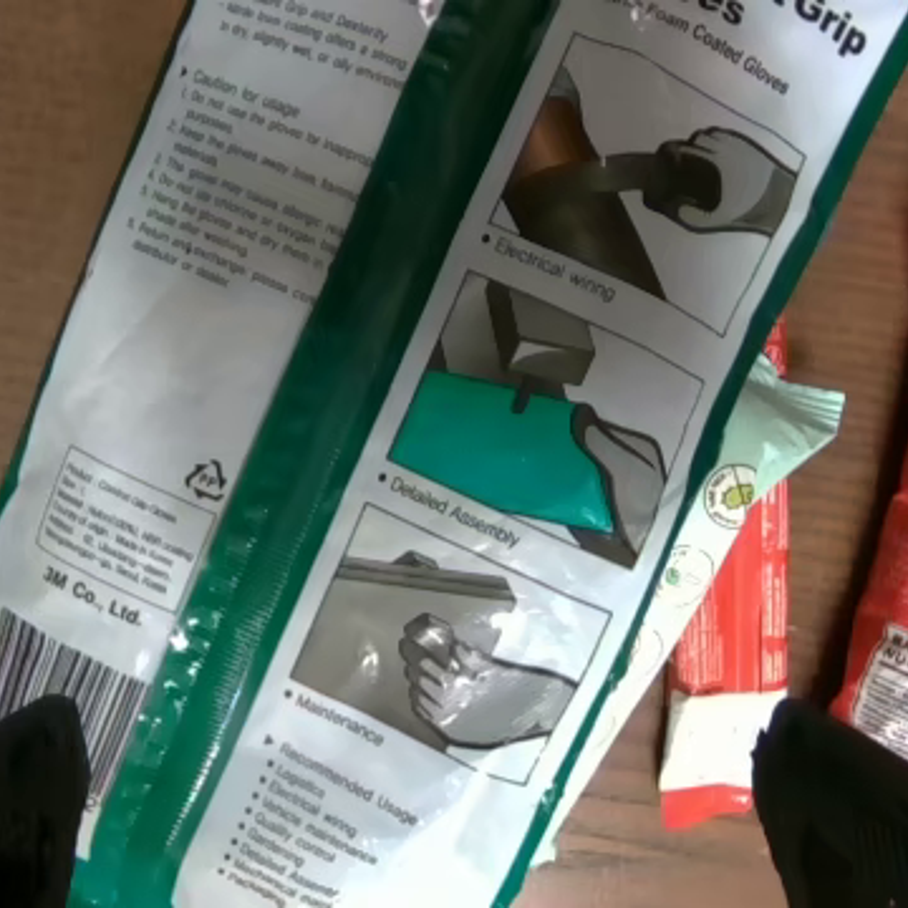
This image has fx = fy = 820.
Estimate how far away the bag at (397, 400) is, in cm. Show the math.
Real size ≈ 12.5 cm
Edge pixels: (92, 257), (672, 530)
Size in the image = √((672 − 92)² + (530 − 257)²) = 641 px
Distance from the camera = focal length × real size ÷ size in the image = 820 × 12.5 ÷ 641 = 16.0 cm
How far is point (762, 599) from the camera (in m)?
0.183
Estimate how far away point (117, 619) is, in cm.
15.8
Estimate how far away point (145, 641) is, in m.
0.158
